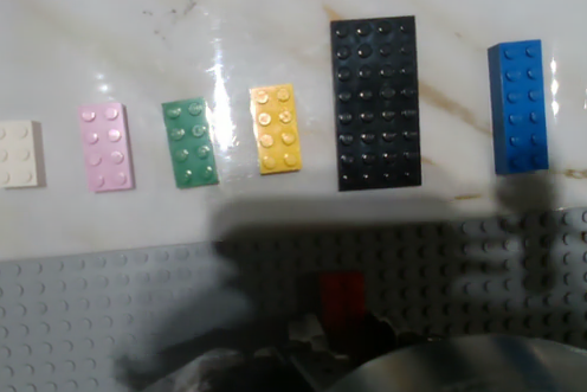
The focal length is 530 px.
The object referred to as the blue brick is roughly 2 inches long.
